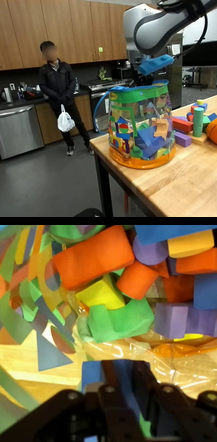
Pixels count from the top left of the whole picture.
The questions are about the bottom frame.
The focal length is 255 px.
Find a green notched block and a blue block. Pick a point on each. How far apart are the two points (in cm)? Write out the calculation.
Green notched block: at (120, 320), depth ≈ 31.3 cm
Blue block: at (91, 369), depth ≈ 16.5 cm
Gap across the image ≈ 6.6 cm
Depth gap = 31.3 - 16.5 = 14.8 cm
Distance = √(gap across the image² + depth gap²) = √(6.6² + 14.8²) = 16.2 cm
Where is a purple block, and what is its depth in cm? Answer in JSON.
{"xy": [170, 319], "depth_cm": 28.0}
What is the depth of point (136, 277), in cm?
28.1
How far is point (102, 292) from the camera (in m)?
0.29
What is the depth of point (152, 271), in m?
0.28
